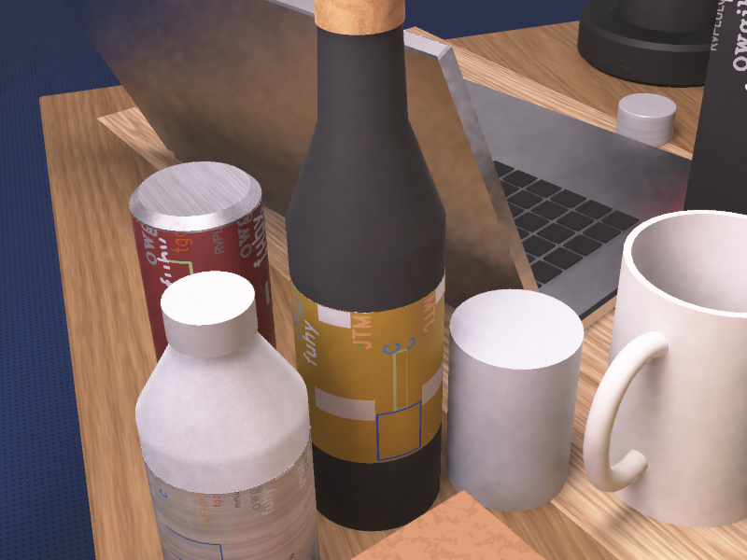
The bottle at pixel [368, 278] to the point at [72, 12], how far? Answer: 35.4 centimetres
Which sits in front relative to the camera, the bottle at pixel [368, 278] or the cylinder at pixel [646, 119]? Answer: The bottle
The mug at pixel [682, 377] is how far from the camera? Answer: 39.7 centimetres
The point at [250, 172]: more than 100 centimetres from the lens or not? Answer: No
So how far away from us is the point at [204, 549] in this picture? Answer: 35.7 centimetres
